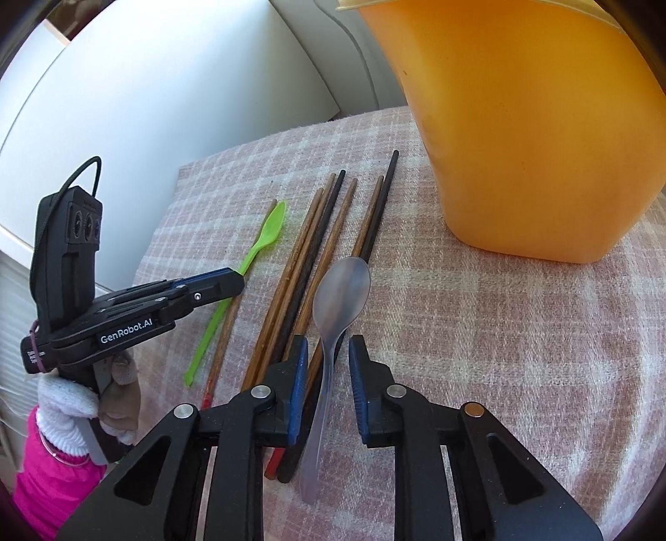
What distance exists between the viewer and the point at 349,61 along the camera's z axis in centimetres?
31.8

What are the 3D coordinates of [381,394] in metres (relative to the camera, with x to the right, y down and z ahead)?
(0.018, 0.039, 0.077)

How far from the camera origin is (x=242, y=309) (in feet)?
0.60

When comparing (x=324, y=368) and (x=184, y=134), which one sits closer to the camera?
(x=324, y=368)

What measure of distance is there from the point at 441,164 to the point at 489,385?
0.10m

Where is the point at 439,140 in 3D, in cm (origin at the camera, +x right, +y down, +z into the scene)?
(3.9, -4.7, 7.4)

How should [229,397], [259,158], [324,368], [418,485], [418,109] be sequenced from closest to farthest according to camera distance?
1. [418,485]
2. [418,109]
3. [324,368]
4. [229,397]
5. [259,158]

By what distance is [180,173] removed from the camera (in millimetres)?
360

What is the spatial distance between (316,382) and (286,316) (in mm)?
46

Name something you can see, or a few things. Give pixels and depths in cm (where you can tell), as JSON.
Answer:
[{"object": "clear grey spoon", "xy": [341, 286]}, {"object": "green spoon", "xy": [271, 227], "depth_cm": 20.1}]

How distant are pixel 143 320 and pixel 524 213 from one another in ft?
0.66

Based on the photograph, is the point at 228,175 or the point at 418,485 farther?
the point at 228,175

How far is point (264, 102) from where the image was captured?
0.39m

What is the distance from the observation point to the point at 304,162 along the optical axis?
0.22 metres

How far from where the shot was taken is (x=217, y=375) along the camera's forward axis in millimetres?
169

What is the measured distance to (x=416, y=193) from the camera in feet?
0.52

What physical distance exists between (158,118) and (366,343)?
43.7cm

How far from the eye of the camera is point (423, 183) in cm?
15.9
